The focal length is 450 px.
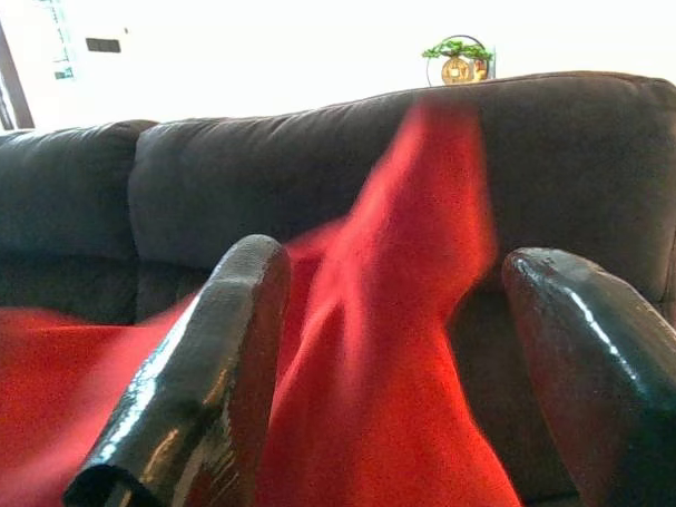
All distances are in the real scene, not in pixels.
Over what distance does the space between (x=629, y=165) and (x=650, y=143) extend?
2.6cm

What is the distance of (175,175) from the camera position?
0.580 m

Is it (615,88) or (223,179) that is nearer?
(615,88)

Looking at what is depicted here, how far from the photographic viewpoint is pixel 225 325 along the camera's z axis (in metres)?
0.064

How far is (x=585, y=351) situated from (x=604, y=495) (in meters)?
0.021

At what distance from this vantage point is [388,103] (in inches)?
18.22

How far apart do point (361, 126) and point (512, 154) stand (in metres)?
0.153

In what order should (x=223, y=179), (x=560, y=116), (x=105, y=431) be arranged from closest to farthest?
(x=105, y=431), (x=560, y=116), (x=223, y=179)

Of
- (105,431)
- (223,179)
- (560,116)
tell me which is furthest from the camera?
(223,179)

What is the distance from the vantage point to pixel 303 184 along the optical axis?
486 millimetres

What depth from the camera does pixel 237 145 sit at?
1.754 feet

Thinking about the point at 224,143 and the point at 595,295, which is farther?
the point at 224,143

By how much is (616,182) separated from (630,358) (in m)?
0.388

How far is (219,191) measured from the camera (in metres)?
0.542

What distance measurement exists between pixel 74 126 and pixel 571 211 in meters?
0.749

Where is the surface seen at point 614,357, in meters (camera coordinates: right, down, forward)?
(0.039, 0.015, 0.062)

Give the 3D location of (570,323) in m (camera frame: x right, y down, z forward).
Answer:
(0.037, 0.011, 0.071)

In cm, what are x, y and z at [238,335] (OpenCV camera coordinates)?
(-1.4, 1.2, 6.3)

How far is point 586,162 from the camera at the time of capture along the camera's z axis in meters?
0.387

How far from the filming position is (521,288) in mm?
89

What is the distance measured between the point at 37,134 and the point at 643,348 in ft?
2.991

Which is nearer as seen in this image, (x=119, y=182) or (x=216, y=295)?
(x=216, y=295)

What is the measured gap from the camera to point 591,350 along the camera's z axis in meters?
0.066
